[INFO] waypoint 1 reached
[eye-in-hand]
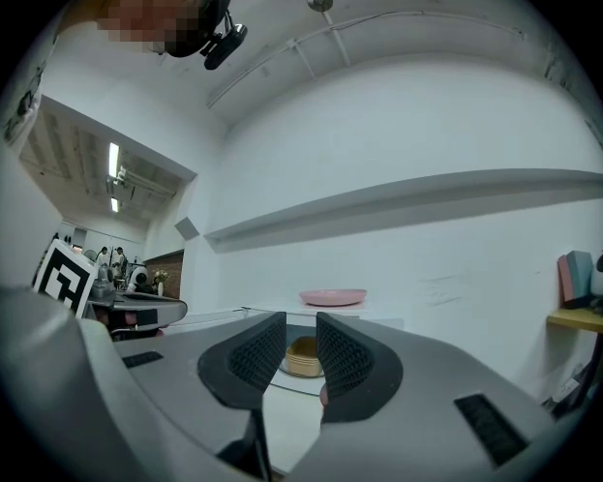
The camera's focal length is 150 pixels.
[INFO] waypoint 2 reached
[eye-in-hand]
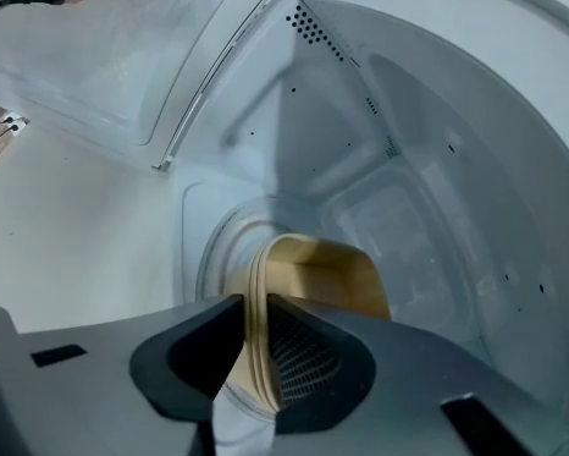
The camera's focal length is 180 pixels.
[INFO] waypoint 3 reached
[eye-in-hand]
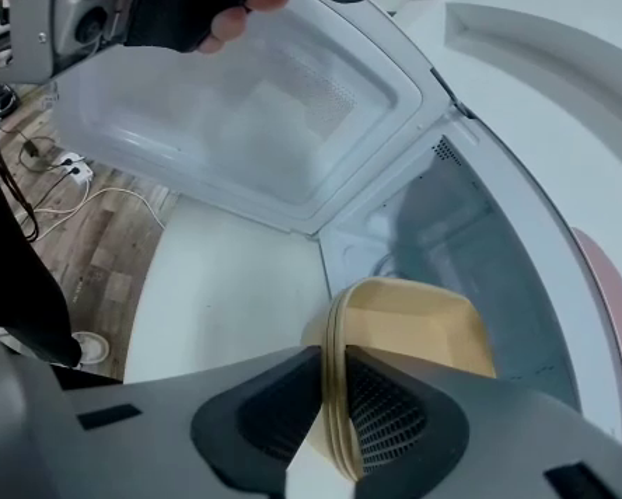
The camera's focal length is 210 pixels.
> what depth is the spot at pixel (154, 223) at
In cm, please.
The depth is 88.5 cm.
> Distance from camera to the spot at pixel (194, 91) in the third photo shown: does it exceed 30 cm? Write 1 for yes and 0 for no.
0
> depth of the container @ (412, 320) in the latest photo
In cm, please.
Maybe 16.5 cm.
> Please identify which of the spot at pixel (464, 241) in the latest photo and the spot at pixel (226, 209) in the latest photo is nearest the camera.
The spot at pixel (226, 209) in the latest photo is the nearer one.
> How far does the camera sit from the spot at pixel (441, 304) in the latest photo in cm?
About 16.0 cm.
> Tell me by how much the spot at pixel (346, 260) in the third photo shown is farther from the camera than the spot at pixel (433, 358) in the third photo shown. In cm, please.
Just about 12.0 cm.
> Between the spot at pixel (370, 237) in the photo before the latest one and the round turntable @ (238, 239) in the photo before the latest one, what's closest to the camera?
The round turntable @ (238, 239) in the photo before the latest one sits closer.
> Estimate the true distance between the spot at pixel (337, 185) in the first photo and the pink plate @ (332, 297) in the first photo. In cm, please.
They're about 51.5 cm apart.
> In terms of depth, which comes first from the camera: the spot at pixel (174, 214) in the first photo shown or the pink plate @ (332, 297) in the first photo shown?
The pink plate @ (332, 297) in the first photo shown, I think.
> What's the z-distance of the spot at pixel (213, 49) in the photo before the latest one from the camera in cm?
Close to 8.7 cm.
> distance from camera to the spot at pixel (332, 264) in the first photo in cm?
Close to 76.7 cm.
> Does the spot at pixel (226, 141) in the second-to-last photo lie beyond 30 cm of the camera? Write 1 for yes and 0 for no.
0
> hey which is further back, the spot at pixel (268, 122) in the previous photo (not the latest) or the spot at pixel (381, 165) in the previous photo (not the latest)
Probably the spot at pixel (381, 165) in the previous photo (not the latest).
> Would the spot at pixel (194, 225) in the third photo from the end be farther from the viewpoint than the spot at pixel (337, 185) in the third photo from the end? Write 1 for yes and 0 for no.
1
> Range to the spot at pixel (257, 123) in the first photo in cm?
Somewhere near 129.7 cm.
